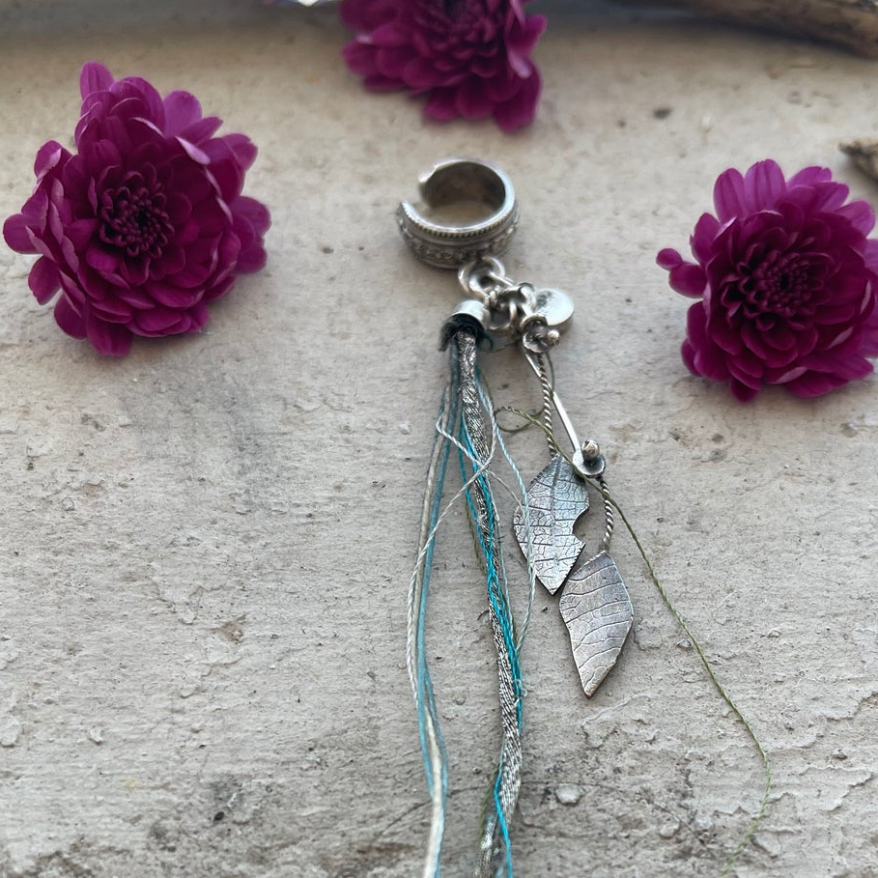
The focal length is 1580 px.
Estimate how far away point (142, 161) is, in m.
0.202
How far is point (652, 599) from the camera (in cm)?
19.0
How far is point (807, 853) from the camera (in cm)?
17.2
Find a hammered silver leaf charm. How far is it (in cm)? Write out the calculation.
Position in the image: (595, 617)
Endpoints: (591, 693), (597, 554)
Size in the image = sqrt((597 - 591)^2 + (693 - 554)^2) = 139 px
Real size ≈ 1.7 cm
Depth = focal length * real size / size in the image = 1580 * 1.7 / 139 = 19.3 cm
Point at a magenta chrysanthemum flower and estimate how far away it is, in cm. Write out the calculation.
Position in the image: (137, 215)
Endpoints: (103, 350), (178, 89)
Size in the image = sqrt((178 - 103)^2 + (350 - 89)^2) = 272 px
Real size ≈ 3.5 cm
Depth = focal length * real size / size in the image = 1580 * 3.5 / 272 = 20.3 cm
